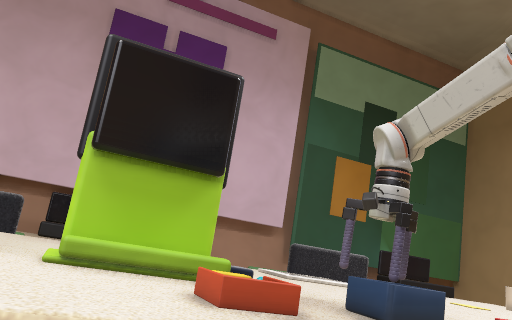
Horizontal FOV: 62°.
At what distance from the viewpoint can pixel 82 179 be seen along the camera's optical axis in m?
0.782

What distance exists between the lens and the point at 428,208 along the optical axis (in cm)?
438.2

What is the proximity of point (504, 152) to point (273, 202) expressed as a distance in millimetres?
2489

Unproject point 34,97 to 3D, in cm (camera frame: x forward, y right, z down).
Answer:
(305.1, -157.1, -44.3)

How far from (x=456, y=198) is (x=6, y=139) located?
4192 millimetres

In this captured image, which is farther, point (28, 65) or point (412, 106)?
point (412, 106)

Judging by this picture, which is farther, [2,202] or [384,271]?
[384,271]

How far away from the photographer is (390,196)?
78.0cm

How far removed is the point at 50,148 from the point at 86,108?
38.5 cm

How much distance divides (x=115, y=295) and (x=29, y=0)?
10.950 ft

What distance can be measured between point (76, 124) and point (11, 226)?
1597mm

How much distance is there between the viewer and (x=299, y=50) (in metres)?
4.003

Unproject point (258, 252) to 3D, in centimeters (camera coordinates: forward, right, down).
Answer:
(371.7, 2.2, 79.9)

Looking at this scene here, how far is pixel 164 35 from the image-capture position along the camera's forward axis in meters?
3.473

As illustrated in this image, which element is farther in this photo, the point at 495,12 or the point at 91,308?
the point at 495,12

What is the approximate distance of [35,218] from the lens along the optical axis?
307.0 centimetres

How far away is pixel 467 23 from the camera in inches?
162.20

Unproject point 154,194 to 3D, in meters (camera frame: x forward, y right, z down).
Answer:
(0.829, -0.196, 0.066)

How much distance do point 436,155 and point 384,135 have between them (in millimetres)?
4075

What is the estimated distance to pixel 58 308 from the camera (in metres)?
0.326

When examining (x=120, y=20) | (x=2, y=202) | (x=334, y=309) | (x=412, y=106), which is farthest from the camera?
(x=412, y=106)

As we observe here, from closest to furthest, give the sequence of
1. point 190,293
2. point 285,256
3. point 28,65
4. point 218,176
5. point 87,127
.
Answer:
point 190,293
point 87,127
point 218,176
point 28,65
point 285,256

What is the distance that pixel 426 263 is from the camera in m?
3.676
